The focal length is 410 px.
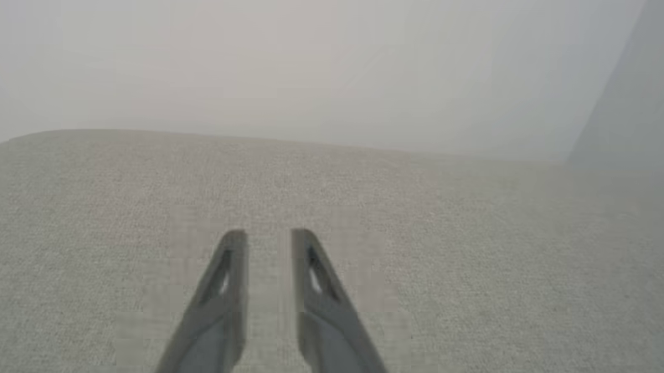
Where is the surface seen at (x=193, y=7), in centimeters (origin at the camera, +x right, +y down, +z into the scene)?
(-20.3, -26.6, 57.5)

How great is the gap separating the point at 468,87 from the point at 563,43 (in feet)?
0.523

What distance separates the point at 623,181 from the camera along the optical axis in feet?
1.730

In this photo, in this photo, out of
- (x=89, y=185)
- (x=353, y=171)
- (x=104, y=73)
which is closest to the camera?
(x=89, y=185)

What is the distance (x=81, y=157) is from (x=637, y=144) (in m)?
0.851

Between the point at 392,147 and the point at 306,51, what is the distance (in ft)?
0.755

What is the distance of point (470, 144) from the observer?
0.765 m

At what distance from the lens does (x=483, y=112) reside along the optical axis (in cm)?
73.8

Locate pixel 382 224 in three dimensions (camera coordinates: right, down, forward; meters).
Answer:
(0.041, 0.031, 0.351)

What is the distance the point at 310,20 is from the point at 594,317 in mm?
506

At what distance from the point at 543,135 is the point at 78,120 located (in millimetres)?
808

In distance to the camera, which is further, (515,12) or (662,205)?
(515,12)

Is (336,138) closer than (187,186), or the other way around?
(187,186)

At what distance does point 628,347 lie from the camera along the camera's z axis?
0.286m

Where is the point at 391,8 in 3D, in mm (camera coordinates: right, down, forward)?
(89, -269, 623)

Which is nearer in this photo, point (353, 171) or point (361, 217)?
point (361, 217)

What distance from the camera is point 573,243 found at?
0.374m

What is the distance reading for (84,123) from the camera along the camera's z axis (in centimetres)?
63.3

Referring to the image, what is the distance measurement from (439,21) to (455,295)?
0.486 metres

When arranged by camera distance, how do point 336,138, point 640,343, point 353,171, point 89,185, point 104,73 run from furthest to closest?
point 336,138, point 104,73, point 353,171, point 89,185, point 640,343

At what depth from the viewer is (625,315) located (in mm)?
310

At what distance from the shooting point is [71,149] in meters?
0.413

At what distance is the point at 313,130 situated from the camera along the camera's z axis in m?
0.703
